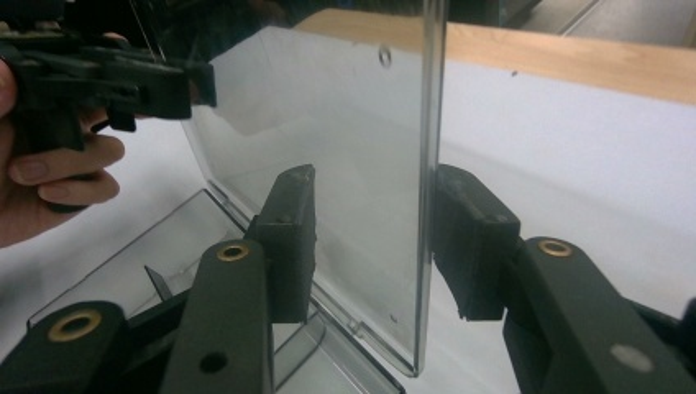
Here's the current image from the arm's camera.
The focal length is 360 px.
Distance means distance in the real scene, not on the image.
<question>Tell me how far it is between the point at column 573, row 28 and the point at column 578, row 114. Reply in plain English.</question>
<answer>Just about 1.727 m.</answer>
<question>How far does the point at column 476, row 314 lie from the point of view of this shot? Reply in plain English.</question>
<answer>Somewhere near 0.082 m.</answer>
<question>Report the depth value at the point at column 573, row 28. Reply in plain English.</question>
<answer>1.589 m.</answer>
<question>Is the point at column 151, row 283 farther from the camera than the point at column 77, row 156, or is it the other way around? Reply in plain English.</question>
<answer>My answer is the point at column 151, row 283.</answer>
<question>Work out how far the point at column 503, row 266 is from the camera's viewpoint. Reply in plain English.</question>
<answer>Around 0.076 m.</answer>
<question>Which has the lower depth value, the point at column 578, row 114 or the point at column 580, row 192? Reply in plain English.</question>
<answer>The point at column 580, row 192 sits closer.</answer>
